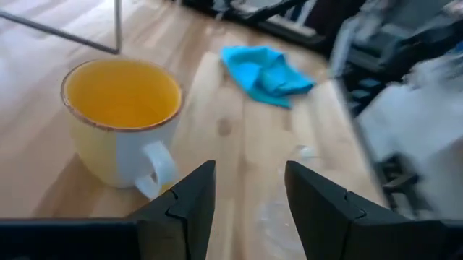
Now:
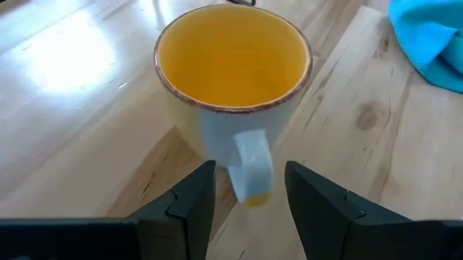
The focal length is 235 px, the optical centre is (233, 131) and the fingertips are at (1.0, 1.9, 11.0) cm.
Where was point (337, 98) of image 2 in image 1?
[202, 117]
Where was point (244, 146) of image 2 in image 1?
[152, 154]
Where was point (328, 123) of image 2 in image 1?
[200, 135]
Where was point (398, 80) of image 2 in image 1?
[238, 100]
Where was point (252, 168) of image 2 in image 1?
[163, 170]
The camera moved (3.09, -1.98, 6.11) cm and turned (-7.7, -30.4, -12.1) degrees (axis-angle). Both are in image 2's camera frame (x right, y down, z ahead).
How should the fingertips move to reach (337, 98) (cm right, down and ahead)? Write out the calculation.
Same point in image 1: (202, 117)
Lens distortion: small
With the camera's turn undone = (202, 117) rotated by (7.7, 30.4, 12.1) degrees = (340, 89)
Shift in y = 89 − 98 = -9 px, too small to triangulate
Depth ≈ 25.6 cm
Right of the camera = (x − centre x) × depth ÷ focal length = (337 − 233) × 25.6 ÷ 235 = 11.3 cm
Down from the camera = (y − centre y) × depth ÷ focal length = (98 − 131) × 25.6 ÷ 235 = -3.6 cm
Offset = (right, down, depth) − fingertips = (11.3, -3.6, 25.6) − (1.0, 1.9, 11.0) = (10.3, -5.5, 14.6) cm
Between the fingers? no
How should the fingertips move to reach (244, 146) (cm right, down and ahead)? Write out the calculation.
Same point in image 1: (152, 154)
Lens distortion: small
With the camera's turn undone = (152, 154) rotated by (7.7, 30.4, 12.1) degrees = (280, 118)
Shift in x = 280 − 244 = 36 px
Pixels from centre = 280 − 233 = 47 px
Depth = (focal length × move right − pixels from centre × move ahead) ÷ shift = (235 × 3.09 − 47 × 6.11) ÷ 36 = (726.15 − 287.17) ÷ 36 = 438.98 ÷ 36 = 12.2 cm
Right of the camera = (x − centre x) × depth ÷ focal length = (244 − 233) × 12.2 ÷ 235 = 0.6 cm
Down from the camera = (y − centre y) × depth ÷ focal length = (146 − 131) × 12.2 ÷ 235 = 0.8 cm
Offset = (right, down, depth) − fingertips = (0.6, 0.8, 12.2) − (1.0, 1.9, 11.0) = (-0.4, -1.1, 1.2) cm
Between the fingers? no
